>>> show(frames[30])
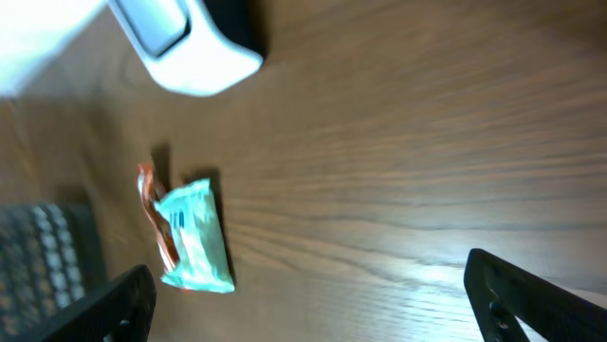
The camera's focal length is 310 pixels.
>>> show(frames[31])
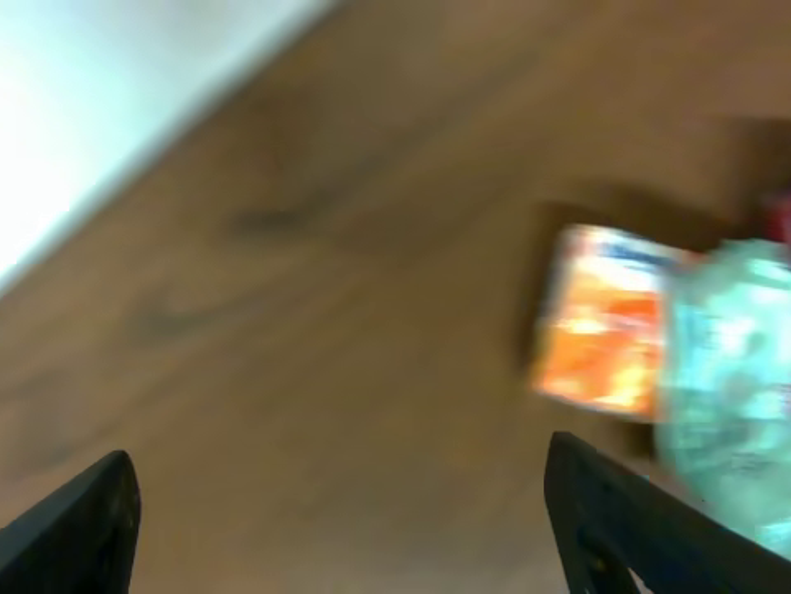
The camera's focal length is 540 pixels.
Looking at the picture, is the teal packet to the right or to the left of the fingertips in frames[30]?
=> left
